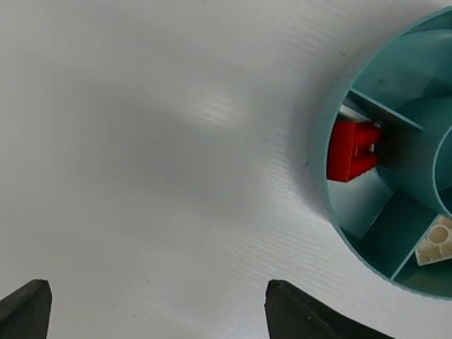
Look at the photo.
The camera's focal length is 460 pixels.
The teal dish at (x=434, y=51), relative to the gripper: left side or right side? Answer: The teal dish at (x=434, y=51)? right.
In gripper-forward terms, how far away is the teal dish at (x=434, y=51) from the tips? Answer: About 18 centimeters.
